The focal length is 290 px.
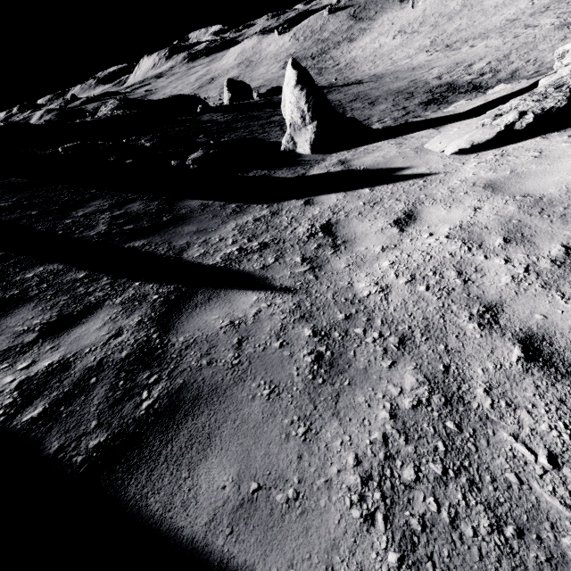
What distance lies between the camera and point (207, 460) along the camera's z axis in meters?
1.67

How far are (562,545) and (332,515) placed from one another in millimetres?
970

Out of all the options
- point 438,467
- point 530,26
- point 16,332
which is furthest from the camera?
point 530,26

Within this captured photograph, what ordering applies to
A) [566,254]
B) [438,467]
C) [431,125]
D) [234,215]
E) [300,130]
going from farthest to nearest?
[300,130], [431,125], [234,215], [566,254], [438,467]

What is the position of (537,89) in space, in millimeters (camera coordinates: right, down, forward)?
(4618, -3588, 5230)

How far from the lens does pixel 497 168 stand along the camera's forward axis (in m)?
4.18

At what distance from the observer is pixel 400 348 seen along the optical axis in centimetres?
220

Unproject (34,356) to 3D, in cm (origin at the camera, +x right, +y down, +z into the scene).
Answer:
(-227, 64, 258)

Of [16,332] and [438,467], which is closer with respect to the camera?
[438,467]

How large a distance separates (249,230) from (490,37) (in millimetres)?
43357

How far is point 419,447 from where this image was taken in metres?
1.60

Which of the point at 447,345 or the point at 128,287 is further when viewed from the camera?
the point at 128,287

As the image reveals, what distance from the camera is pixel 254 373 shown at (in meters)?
2.15

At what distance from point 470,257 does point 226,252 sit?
2.90m

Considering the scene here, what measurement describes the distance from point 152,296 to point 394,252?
9.13 feet

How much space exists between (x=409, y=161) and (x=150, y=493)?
6437 mm

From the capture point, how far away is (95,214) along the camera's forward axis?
574cm

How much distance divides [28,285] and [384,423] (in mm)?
4389

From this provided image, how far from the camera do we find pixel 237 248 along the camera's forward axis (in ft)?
13.4

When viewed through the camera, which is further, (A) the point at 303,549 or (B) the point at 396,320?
(B) the point at 396,320

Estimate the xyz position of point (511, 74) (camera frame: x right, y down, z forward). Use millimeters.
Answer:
(14185, -13234, 17906)

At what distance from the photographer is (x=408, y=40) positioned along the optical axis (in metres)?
53.6

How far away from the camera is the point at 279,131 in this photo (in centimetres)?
1395
